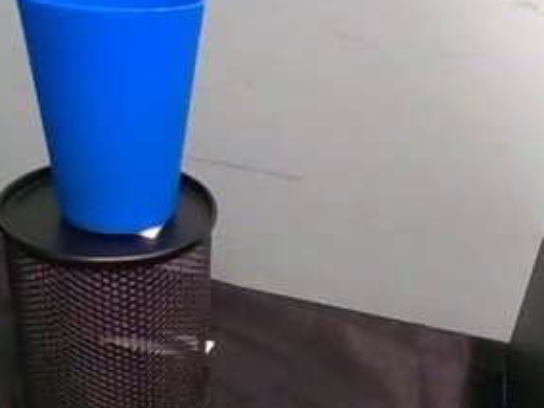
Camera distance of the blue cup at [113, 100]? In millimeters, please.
Approximately 246 millimeters.
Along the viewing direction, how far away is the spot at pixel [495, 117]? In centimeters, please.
Approximately 61.4 centimeters.
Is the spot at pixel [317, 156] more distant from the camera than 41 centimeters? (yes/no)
Yes.
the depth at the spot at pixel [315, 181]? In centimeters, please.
Approximately 68.2 centimeters.
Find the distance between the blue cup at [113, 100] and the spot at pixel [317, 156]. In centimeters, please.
Approximately 43.5 centimeters.
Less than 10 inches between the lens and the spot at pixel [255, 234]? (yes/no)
No.
